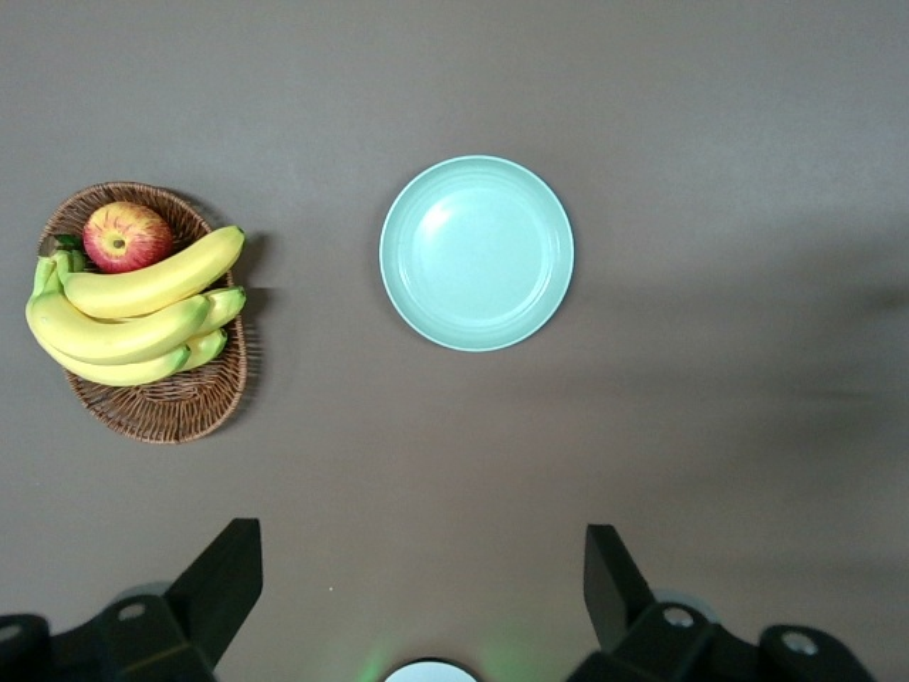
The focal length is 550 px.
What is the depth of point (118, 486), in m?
0.656
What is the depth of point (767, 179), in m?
0.563
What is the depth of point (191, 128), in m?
0.563
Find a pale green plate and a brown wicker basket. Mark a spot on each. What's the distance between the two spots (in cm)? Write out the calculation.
Pale green plate: pixel (477, 252), depth: about 57.9 cm
Brown wicker basket: pixel (161, 412), depth: about 61.9 cm
Gap across the image: about 39.7 cm
Depth gap = 61.9 - 57.9 = 4.0 cm
Straight-line distance = sqrt(gap across the image^2 + depth gap^2) = sqrt(39.7^2 + 4.0^2) = 39.9 cm
